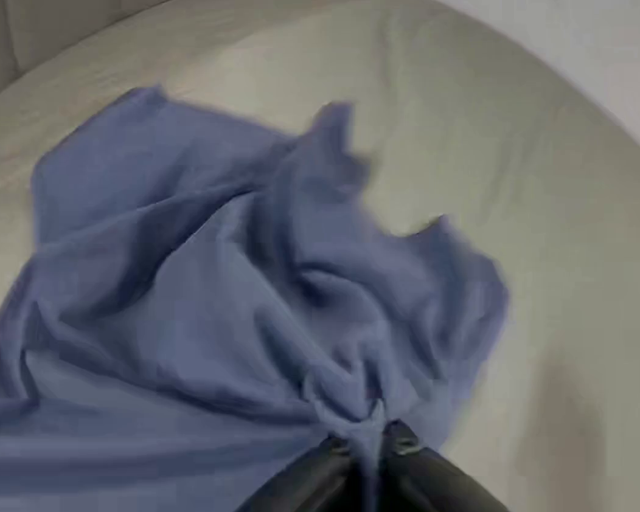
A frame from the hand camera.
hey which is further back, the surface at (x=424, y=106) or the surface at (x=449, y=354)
surface at (x=424, y=106)
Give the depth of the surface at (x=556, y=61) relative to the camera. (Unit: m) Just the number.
0.659
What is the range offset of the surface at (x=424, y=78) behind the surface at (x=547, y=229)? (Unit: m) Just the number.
0.104
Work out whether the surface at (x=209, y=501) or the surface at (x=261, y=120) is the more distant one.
surface at (x=261, y=120)
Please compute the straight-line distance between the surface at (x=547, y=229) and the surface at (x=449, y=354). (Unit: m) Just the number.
0.204
